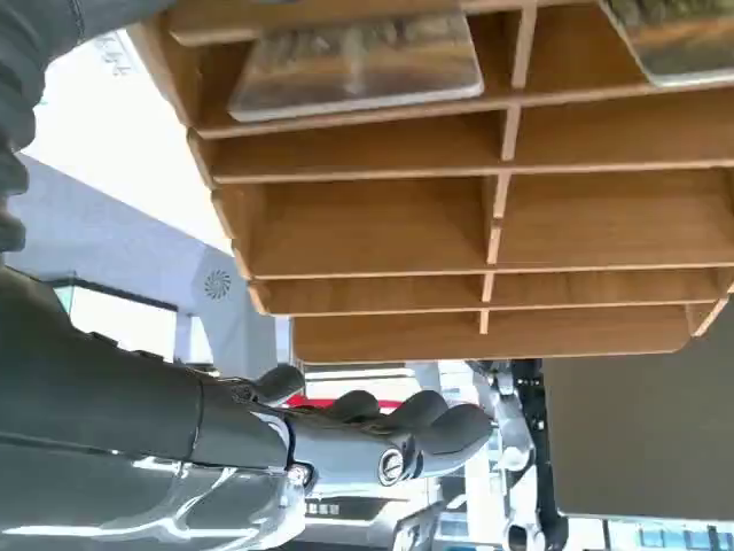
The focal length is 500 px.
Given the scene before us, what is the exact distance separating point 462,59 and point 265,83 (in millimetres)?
48

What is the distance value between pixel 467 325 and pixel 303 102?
0.549 ft

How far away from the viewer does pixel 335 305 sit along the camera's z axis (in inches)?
9.28

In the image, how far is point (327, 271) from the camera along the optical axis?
21.6 centimetres

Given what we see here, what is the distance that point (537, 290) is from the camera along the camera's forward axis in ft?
0.756

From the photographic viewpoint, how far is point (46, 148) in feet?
0.932

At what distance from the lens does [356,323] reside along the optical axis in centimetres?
25.6

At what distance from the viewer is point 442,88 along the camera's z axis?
4.27 inches

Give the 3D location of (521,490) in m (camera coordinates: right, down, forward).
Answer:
(0.553, 0.772, 1.772)

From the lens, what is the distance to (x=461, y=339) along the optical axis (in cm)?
25.2

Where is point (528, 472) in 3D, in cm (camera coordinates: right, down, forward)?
(58.5, 71.5, 179.6)

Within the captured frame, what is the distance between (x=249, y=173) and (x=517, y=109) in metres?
0.092

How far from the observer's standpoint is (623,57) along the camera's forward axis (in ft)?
0.485

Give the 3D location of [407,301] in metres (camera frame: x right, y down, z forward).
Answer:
(0.019, 0.012, 0.235)

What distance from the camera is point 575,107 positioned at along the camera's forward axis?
6.95 inches
